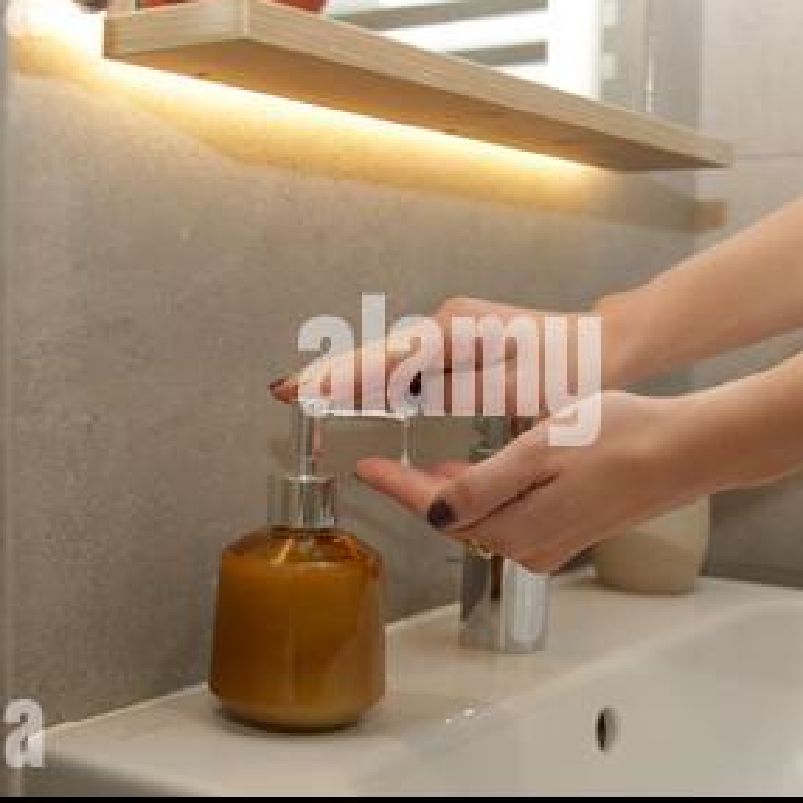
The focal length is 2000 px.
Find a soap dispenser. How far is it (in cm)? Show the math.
Pixel: (299, 607)
Edge pixels: (296, 728), (307, 405)
Size in pixels = √((307 - 296)² + (728 - 405)²) = 323 px
Real size ≈ 17.0 cm
Distance = focal length · real size / size in pixels = 2000 · 17.0 / 323 = 105.3 cm
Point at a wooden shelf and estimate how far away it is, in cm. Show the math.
Pixel: (397, 85)
Edge pixels: (110, 18), (728, 158)
Size in pixels = √((728 - 110)² + (158 - 18)²) = 634 px
Real size ≈ 35.7 cm
Distance = focal length · real size / size in pixels = 2000 · 35.7 / 634 = 112.6 cm
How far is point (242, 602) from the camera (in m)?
1.057
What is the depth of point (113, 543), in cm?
109.5
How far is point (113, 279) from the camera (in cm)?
107.9
